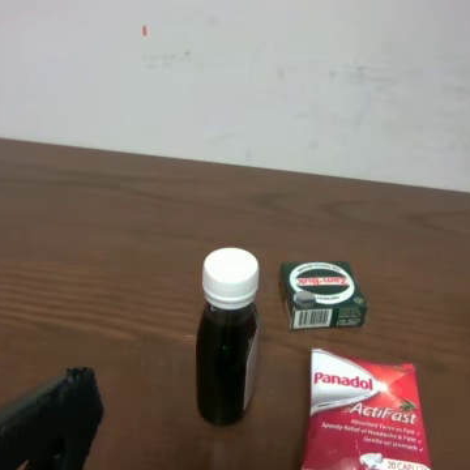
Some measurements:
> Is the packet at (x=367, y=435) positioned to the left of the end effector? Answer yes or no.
no
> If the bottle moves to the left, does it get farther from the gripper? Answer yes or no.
yes
